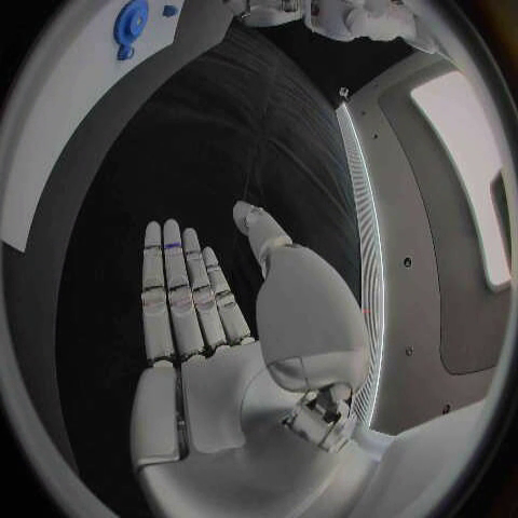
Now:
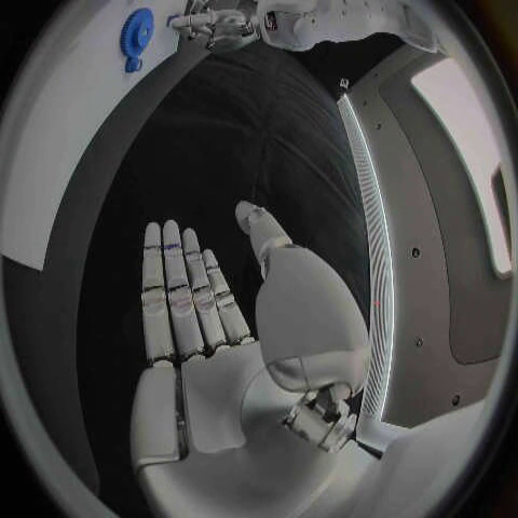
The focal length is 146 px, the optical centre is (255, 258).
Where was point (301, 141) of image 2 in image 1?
[298, 146]
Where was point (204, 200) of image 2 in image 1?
[196, 197]
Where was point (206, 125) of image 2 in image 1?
[203, 122]
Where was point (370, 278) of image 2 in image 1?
[361, 287]
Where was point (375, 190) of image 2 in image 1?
[368, 200]
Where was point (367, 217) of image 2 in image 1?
[360, 225]
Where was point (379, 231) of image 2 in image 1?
[371, 240]
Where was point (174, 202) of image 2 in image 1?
[165, 197]
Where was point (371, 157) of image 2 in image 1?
[367, 166]
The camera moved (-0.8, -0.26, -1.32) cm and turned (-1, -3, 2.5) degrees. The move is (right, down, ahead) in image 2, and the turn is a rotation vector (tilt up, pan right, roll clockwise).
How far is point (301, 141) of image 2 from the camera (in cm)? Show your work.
In image 1: (298, 146)
Lens distortion: too large to triangulate
Depth ≈ 88.5 cm
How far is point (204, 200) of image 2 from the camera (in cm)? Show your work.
In image 1: (196, 197)
Lens distortion: too large to triangulate
Depth ≈ 55.6 cm
